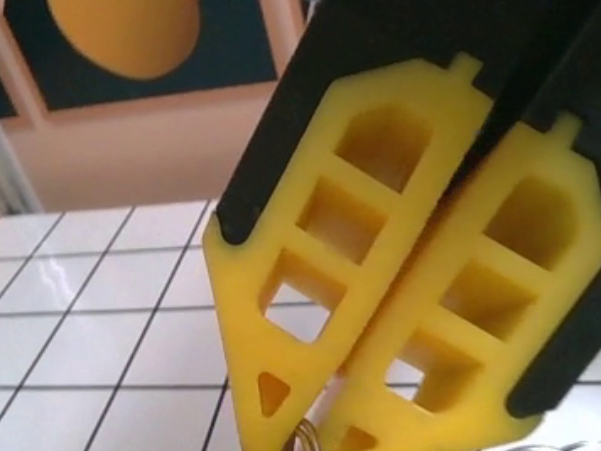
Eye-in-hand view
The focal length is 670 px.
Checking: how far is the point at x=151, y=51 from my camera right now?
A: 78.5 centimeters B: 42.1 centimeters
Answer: A: 78.5 centimeters
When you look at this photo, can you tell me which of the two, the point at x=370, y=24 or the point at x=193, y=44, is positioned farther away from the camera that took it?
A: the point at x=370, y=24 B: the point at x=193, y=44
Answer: B: the point at x=193, y=44
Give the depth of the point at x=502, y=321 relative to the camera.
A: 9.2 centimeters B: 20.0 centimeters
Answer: A: 9.2 centimeters
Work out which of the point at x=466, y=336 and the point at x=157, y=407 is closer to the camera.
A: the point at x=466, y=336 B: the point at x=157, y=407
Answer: A: the point at x=466, y=336
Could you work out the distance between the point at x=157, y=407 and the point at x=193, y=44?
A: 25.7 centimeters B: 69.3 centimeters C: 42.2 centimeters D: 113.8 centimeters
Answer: C: 42.2 centimeters
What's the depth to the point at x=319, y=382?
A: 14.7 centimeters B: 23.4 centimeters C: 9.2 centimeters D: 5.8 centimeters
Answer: C: 9.2 centimeters
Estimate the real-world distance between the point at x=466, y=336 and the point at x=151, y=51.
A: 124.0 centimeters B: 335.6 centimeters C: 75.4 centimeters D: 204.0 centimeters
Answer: C: 75.4 centimeters
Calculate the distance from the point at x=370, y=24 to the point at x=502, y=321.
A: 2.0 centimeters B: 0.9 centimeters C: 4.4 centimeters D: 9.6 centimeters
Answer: C: 4.4 centimeters
